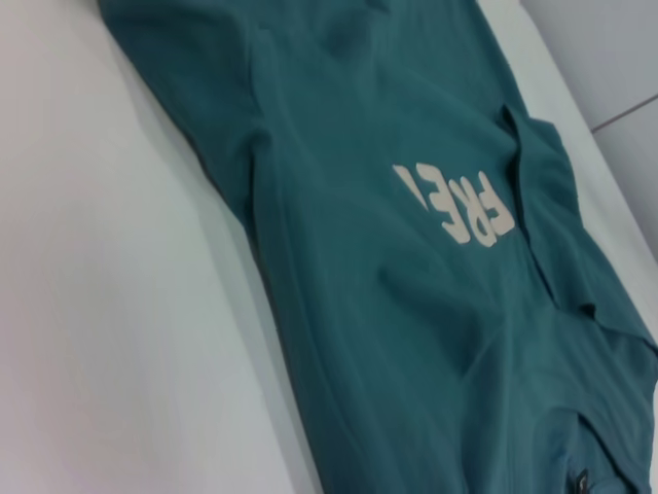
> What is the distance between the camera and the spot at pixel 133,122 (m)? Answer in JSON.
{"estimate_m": 0.217}
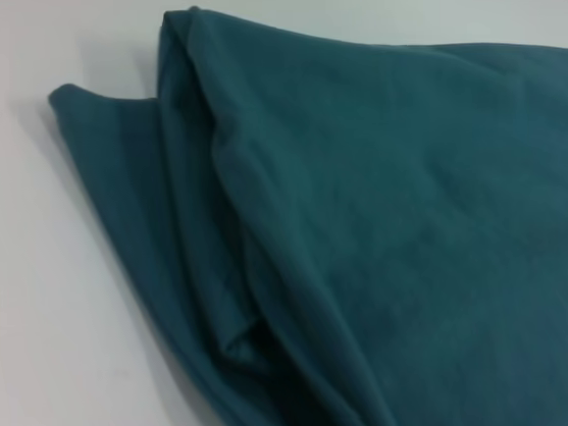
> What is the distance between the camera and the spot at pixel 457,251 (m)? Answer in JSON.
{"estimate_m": 0.285}
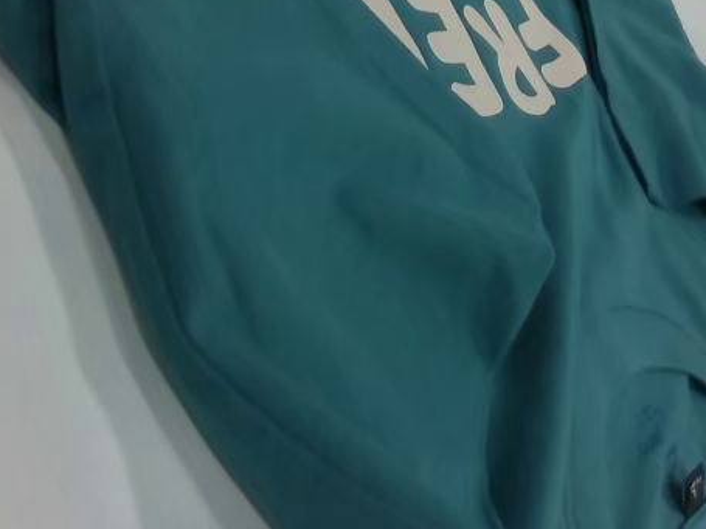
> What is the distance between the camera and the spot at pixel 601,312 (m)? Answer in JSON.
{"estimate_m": 0.342}
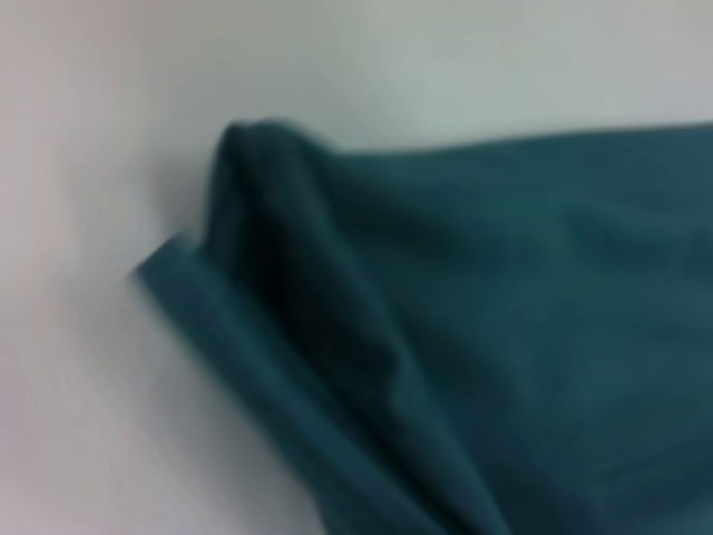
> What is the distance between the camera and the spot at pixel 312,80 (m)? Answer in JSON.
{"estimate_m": 0.288}
